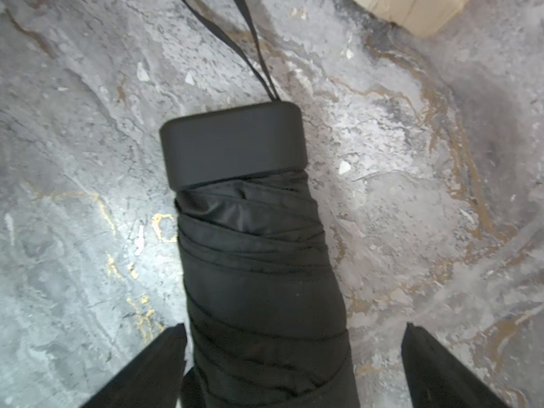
1. For this image, determine the depth of the black folded umbrella at (x=245, y=203). Report lengths in cm. Number only.
9.5
2. For this image, determine the depth of the spot at (x=74, y=53). Report lengths in cm. Number only.
11.4
3. For this image, determine the depth of the spot at (x=434, y=404). Report lengths in cm. Number only.
7.8
4. For this image, determine the depth of the spot at (x=154, y=77). Report lengths in cm. Number only.
11.5
